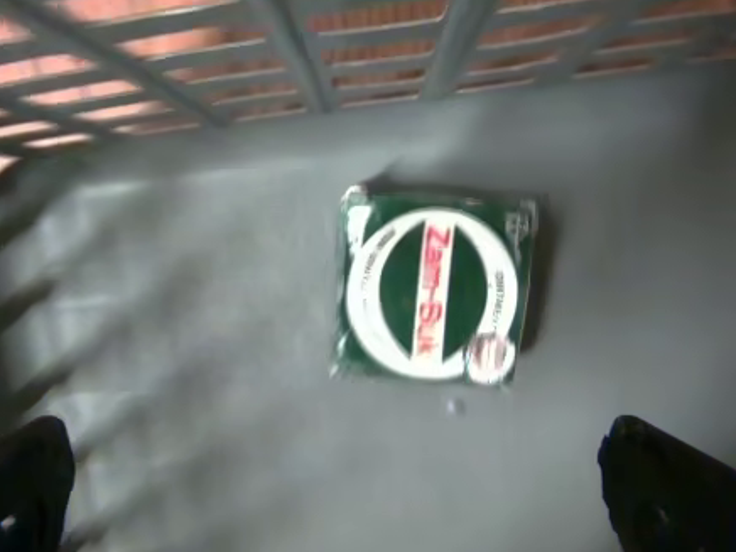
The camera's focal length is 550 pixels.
Seen from the wrist camera, the green box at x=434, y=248 is offset from the fingertips by 3 centimetres right.
